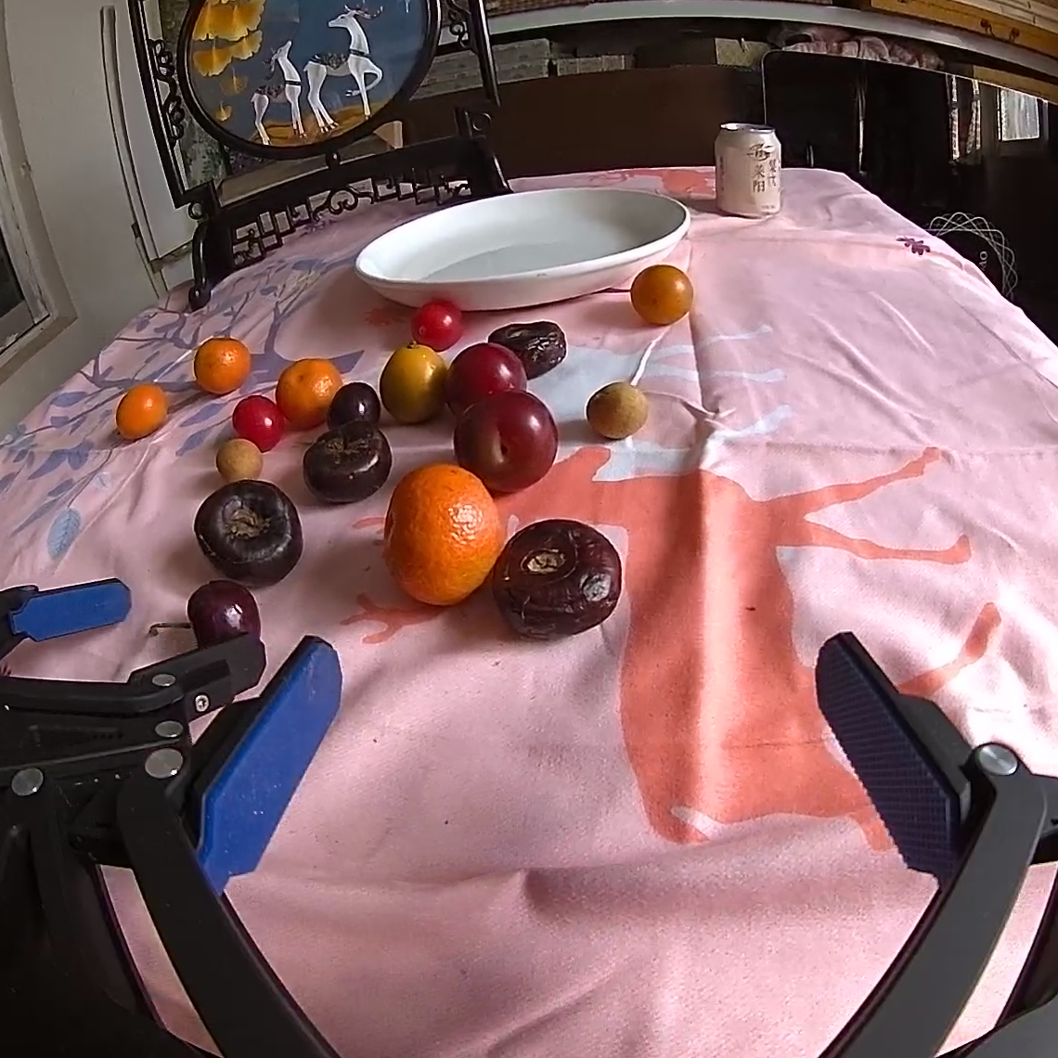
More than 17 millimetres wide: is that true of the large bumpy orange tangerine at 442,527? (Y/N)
Y.
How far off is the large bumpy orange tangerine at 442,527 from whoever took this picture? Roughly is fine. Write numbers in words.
One hundred sixty-six millimetres.
